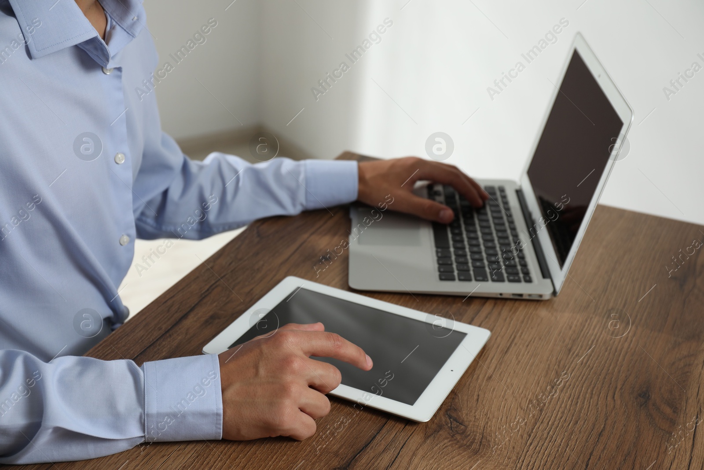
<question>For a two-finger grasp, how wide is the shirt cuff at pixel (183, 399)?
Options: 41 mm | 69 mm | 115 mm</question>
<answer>69 mm</answer>
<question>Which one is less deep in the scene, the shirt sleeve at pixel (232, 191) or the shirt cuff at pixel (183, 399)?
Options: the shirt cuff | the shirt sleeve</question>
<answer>the shirt cuff</answer>
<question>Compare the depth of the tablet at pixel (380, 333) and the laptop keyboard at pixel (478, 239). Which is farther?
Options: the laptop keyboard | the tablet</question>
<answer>the laptop keyboard</answer>
